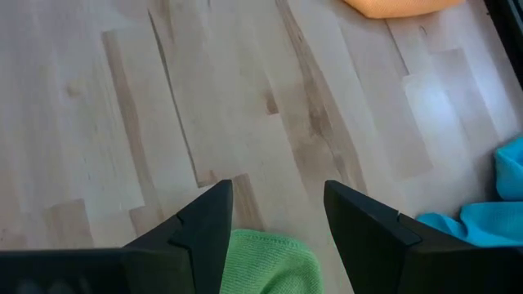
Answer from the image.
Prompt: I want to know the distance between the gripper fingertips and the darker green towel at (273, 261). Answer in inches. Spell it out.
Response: Five inches.

